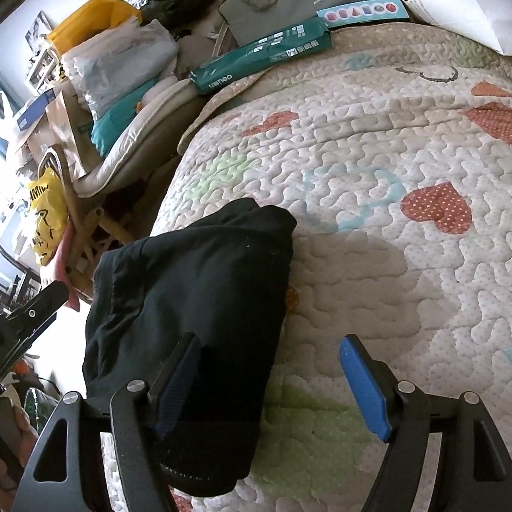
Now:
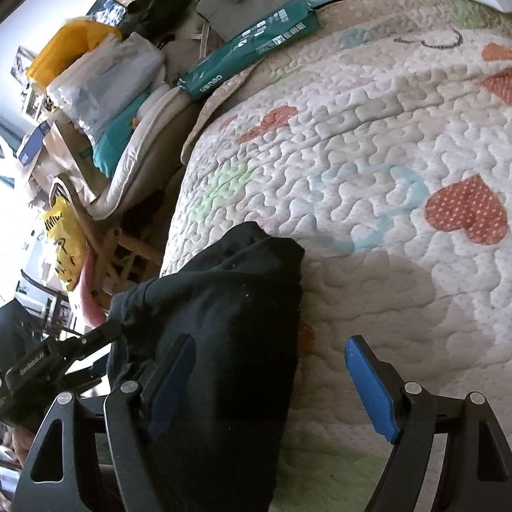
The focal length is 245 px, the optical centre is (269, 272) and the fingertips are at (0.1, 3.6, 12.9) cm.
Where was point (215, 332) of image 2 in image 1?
[214, 274]
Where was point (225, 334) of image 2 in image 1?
[226, 276]
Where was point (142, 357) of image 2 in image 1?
[128, 309]
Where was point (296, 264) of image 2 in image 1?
[289, 231]
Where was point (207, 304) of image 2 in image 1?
[209, 253]
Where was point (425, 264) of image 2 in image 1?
[398, 244]
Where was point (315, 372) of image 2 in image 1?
[297, 329]
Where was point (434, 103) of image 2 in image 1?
[420, 124]
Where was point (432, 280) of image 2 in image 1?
[404, 257]
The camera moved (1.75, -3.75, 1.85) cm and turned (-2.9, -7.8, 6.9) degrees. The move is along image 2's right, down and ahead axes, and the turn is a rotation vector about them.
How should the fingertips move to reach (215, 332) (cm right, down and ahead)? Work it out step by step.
In image 1: (214, 274)
Lens distortion: small
With the camera's turn undone = (214, 274) rotated by (2.9, 7.8, -6.9) degrees = (248, 266)
Disparity in y = 266 - 332 = -66 px
Pixels from centre = 266 - 272 = -6 px
Depth = (focal length · move down - pixels from centre · move ahead) / disparity = (245 · (-3.75) - (-6) · 1.85) / (-66) = (-918.75 - (-11.1)) / (-66) = -907.65 / (-66) = 13.8 cm
Right of the camera = (x - centre x) · depth / focal length = (215 - 269) · 13.8 / 245 = -3.0 cm
Down from the camera = (y - centre y) · depth / focal length = (332 - 272) · 13.8 / 245 = 3.4 cm
From the fingertips = (right, down, depth) - fingertips = (-3.0, 3.4, 13.8) - (0.1, 3.6, 12.9) = (-3.1, -0.2, 0.9) cm
If I closed now, would that point be between the fingertips? maybe
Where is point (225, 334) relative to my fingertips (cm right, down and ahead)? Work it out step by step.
In image 1: (226, 276)
Lens distortion: small
With the camera's turn undone = (226, 276) rotated by (2.9, 7.8, -6.9) degrees = (260, 267)
Disparity in y = 267 - 334 = -67 px
Pixels from centre = 267 - 272 = -5 px
Depth = (focal length · move down - pixels from centre · move ahead) / disparity = (245 · (-3.75) - (-5) · 1.85) / (-67) = (-918.75 - (-9.25)) / (-67) = -909.5 / (-67) = 13.6 cm
Right of the camera ≈ -2.5 cm
Down from the camera ≈ 3.6 cm
From the fingertips = (right, down, depth) - fingertips = (-2.5, 3.6, 13.6) - (0.1, 3.6, 12.9) = (-2.6, 0.0, 0.7) cm
If I closed now, would that point be between the fingertips? maybe
